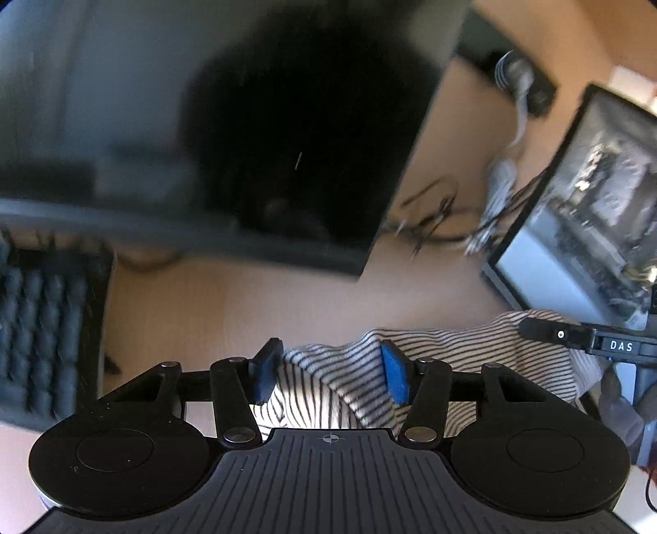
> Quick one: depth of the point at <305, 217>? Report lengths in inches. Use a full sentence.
The z-distance from the camera to the point at <305, 217> is 6.8 in.
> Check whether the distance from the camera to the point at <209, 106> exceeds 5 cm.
yes
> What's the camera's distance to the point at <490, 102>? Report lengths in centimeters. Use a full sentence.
From where the picture was taken, the point at <490, 102> is about 35.7 cm away.
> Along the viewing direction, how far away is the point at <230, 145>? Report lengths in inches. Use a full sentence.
The z-distance from the camera to the point at <230, 145> is 5.4 in.
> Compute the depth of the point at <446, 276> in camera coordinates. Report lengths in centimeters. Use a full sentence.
The distance from the camera to the point at <446, 276> is 45.0 cm.
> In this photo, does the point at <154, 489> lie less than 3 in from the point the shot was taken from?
yes
